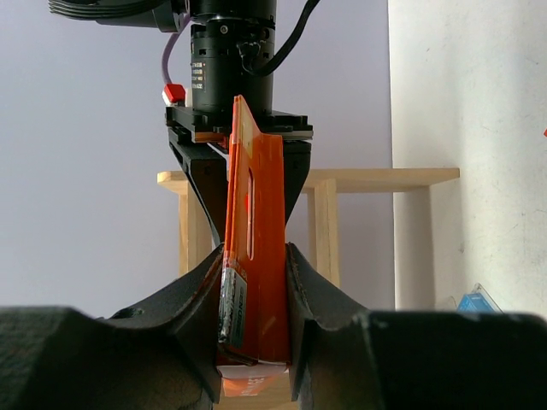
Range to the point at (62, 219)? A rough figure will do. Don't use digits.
seven hundred forty-six millimetres
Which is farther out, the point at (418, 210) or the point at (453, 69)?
the point at (418, 210)
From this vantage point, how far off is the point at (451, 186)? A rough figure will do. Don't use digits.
five hundred fifty-one millimetres
